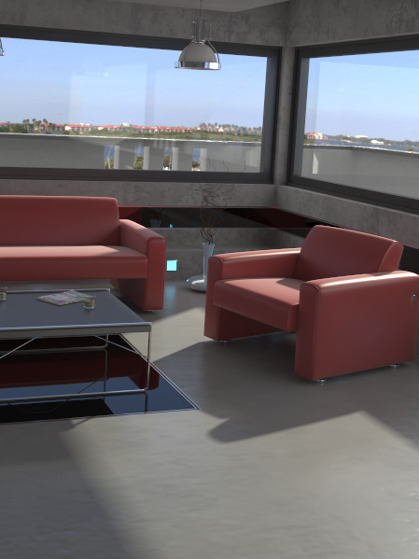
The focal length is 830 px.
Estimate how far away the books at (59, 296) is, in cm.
560.9
